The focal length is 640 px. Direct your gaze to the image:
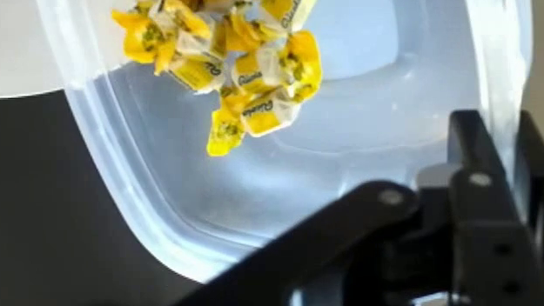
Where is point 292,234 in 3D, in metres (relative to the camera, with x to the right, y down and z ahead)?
(0.004, 0.014, 0.112)

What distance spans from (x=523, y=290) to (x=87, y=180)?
441mm

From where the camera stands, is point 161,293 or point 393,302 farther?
point 161,293

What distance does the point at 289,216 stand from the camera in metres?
0.226

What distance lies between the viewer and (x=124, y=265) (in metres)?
0.590

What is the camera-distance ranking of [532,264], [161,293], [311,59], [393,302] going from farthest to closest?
1. [161,293]
2. [311,59]
3. [393,302]
4. [532,264]

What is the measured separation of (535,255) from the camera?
9.4cm

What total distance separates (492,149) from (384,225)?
4.2cm

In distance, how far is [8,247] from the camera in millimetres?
522

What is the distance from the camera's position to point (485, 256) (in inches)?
3.69

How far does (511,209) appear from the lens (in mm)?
111

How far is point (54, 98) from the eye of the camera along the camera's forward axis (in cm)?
42.9

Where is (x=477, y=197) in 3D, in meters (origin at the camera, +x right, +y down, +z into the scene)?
(0.039, 0.009, 0.117)

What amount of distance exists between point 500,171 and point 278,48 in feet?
0.273

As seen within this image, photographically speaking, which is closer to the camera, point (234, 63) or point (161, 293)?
point (234, 63)

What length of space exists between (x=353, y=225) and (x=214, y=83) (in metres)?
0.100

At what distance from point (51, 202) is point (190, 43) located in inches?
13.32

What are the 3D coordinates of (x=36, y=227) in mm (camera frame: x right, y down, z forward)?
(-170, 53, 516)

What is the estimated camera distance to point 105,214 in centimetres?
53.0

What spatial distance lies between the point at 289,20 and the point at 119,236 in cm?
40.9

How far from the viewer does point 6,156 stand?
453 mm

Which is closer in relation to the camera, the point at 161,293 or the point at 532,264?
the point at 532,264

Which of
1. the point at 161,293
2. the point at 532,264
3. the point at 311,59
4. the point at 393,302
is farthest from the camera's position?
the point at 161,293
